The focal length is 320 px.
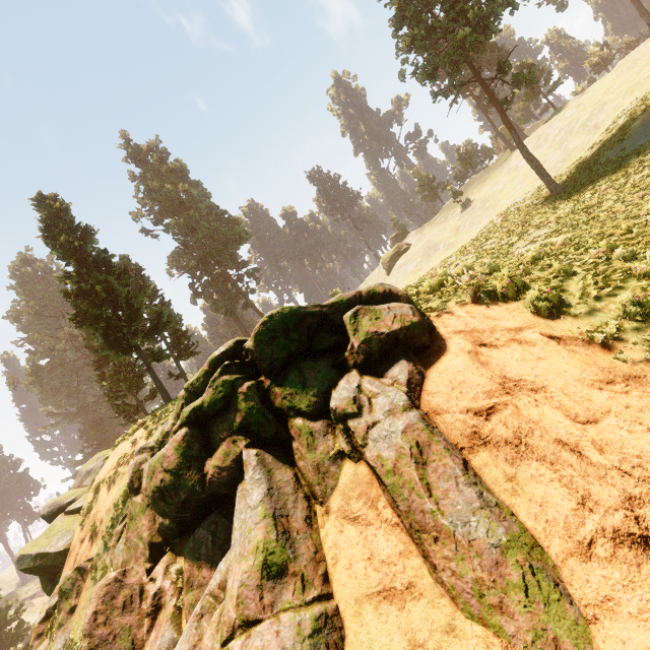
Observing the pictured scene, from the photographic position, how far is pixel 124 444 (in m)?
15.4

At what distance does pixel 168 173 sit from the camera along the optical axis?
4594 centimetres

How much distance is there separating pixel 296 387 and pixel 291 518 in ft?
8.09

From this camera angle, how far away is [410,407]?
5.70 metres

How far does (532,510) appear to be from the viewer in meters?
4.33

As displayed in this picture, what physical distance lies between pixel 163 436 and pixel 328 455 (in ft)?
20.9

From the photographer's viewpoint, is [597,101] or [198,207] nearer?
[597,101]

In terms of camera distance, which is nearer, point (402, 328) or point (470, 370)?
point (470, 370)

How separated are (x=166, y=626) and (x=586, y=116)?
157 feet

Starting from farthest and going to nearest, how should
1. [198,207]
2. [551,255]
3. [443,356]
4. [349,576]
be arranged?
1. [198,207]
2. [551,255]
3. [443,356]
4. [349,576]

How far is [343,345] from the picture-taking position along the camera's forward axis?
7.63 meters

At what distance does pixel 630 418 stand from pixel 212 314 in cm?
7940

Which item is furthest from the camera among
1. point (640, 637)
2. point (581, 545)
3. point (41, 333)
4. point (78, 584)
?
point (41, 333)

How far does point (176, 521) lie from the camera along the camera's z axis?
28.8 feet

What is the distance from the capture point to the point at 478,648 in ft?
12.1

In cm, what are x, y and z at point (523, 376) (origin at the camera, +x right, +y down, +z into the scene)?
(342, 88, 560)

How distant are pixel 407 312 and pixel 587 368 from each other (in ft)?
10.5

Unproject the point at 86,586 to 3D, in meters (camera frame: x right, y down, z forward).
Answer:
(-8.00, 8.79, 10.92)

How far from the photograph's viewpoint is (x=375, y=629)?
4.45 meters

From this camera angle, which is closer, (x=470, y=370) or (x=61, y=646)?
(x=470, y=370)

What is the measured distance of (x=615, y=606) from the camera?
3.47 m

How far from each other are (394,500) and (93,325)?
20465 millimetres

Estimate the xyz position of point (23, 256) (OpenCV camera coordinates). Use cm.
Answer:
(-5959, -1357, 6431)
